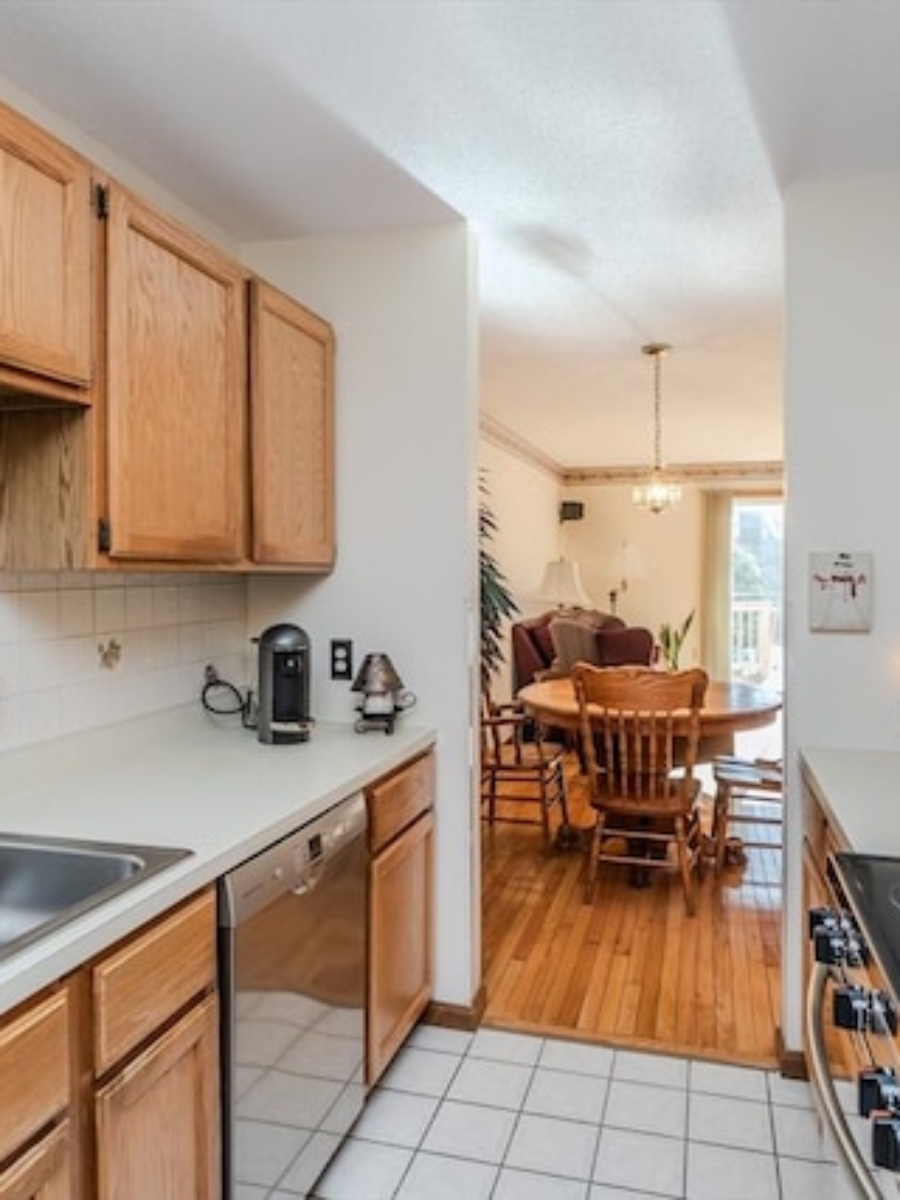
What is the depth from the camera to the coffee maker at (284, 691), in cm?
234.0
